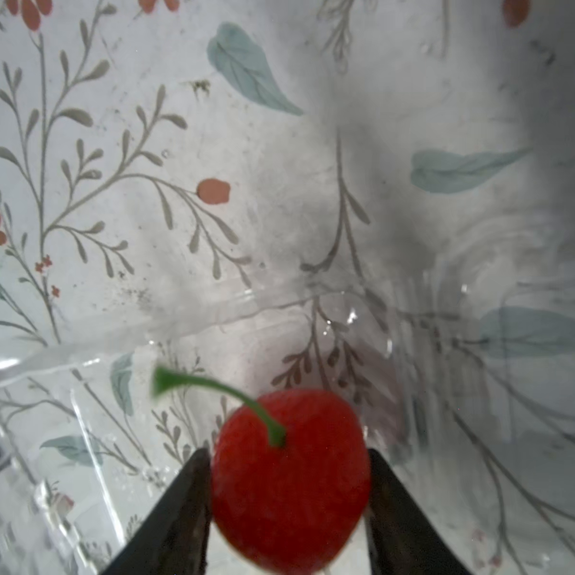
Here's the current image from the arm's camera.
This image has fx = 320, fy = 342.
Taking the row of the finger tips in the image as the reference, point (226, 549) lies below it.
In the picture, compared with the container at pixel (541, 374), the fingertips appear lower.
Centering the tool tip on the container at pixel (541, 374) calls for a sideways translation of 6.7 centimeters to the right.
